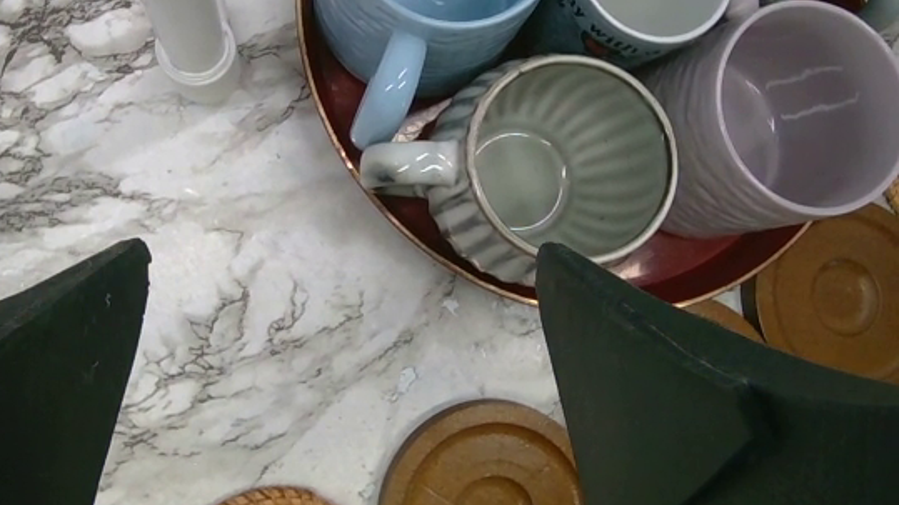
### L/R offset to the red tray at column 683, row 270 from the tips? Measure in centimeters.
16.7cm right

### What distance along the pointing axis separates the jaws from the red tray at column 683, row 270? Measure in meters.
0.095m

